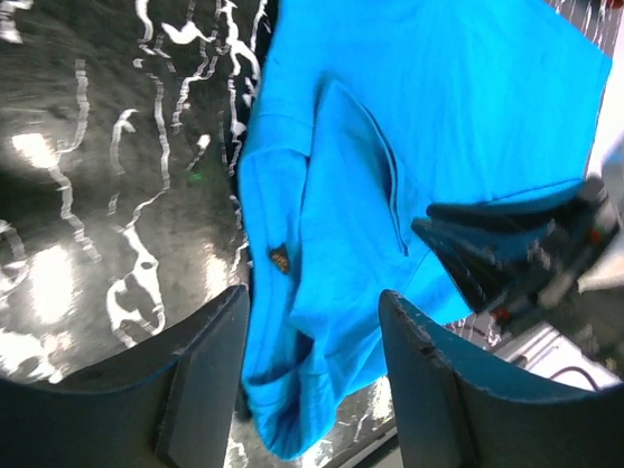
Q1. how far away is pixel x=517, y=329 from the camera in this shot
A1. 26.2 centimetres

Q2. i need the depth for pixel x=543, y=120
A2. 50.6 centimetres

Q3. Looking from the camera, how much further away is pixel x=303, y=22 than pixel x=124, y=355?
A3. 14.5 centimetres

